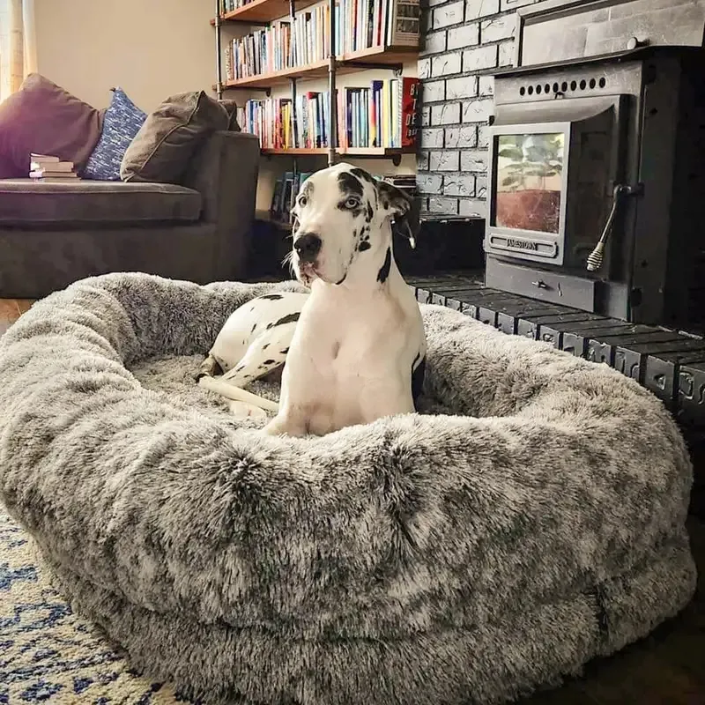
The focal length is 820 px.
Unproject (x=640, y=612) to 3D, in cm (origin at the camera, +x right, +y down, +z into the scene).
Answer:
(47, 42, 133)

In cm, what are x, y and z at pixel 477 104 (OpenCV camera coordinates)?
(51, -102, 338)

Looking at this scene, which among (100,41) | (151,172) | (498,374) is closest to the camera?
(498,374)

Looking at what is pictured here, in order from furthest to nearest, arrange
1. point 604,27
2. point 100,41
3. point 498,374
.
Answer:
point 100,41, point 604,27, point 498,374

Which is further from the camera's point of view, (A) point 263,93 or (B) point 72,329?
(A) point 263,93

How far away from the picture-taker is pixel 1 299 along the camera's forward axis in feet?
13.5

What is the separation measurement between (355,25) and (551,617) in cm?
354

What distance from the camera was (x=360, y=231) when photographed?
1727 millimetres

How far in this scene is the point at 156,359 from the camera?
2.65 metres

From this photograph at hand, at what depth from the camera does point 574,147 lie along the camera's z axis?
86.4 inches

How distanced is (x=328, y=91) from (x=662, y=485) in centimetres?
390

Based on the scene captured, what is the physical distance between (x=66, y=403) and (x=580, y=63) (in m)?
1.60

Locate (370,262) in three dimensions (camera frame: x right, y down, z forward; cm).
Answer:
(4, -20, 177)

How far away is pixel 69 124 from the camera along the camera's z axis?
202 inches

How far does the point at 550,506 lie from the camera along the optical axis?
4.08 feet

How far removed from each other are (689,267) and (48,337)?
162cm

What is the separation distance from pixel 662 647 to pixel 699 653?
6 cm

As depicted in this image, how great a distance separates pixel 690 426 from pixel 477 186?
1.91 m

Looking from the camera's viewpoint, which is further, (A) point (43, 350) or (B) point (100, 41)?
(B) point (100, 41)

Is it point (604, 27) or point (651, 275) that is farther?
point (604, 27)

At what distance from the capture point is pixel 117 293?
8.58ft

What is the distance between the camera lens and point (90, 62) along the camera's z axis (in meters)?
5.84

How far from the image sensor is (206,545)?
3.74 ft
